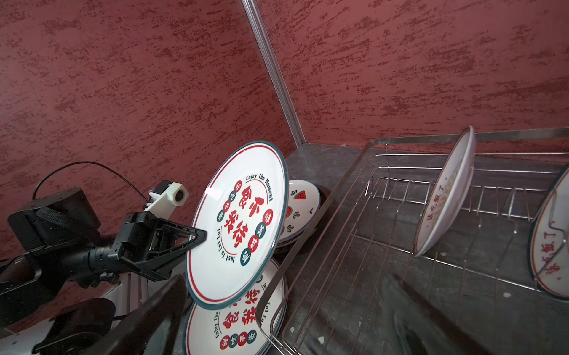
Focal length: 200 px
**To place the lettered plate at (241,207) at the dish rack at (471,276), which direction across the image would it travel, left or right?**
right

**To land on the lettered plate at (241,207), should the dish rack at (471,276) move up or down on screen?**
up

